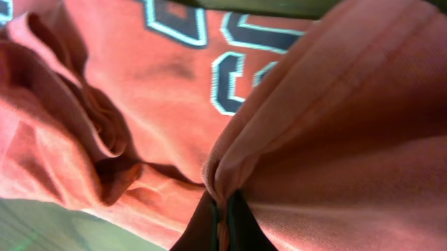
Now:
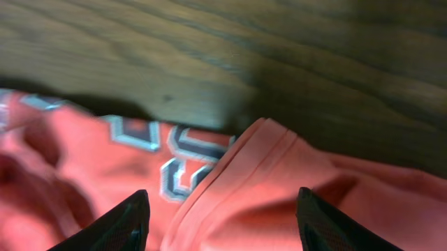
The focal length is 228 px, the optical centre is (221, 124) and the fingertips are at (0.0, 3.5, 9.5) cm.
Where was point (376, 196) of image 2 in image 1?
out of view
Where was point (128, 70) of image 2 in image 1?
out of view
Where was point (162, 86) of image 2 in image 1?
out of view
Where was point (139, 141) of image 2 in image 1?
[181, 31]
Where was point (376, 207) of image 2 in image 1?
out of view
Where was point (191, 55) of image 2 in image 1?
out of view
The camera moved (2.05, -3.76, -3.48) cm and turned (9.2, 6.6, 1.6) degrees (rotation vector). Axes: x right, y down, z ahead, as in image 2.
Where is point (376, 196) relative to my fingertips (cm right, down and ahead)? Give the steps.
Same point in image 1: out of view, so can't triangulate
Depth by eye ≈ 12.5 cm
Right of the camera = (x − centre x) × depth ÷ focal length = (376 − 221) × 12.5 ÷ 228 = 8.5 cm
Down from the camera = (y − centre y) × depth ÷ focal length = (196 − 124) × 12.5 ÷ 228 = 3.9 cm
Offset = (right, down, depth) − fingertips = (8.5, 3.9, 12.5) − (0.0, 3.5, 9.5) = (8.5, 0.4, 3.0) cm
Between the fingers? no
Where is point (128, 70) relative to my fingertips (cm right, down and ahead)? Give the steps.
Same point in image 1: out of view, so can't triangulate
Depth by eye ≈ 15.5 cm
Right of the camera = (x − centre x) × depth ÷ focal length = (128 − 221) × 15.5 ÷ 228 = -6.3 cm
Down from the camera = (y − centre y) × depth ÷ focal length = (70 − 124) × 15.5 ÷ 228 = -3.7 cm
Offset = (right, down, depth) − fingertips = (-6.3, -3.7, 15.5) − (0.0, 3.5, 9.5) = (-6.3, -7.2, 6.0) cm
Between the fingers? no
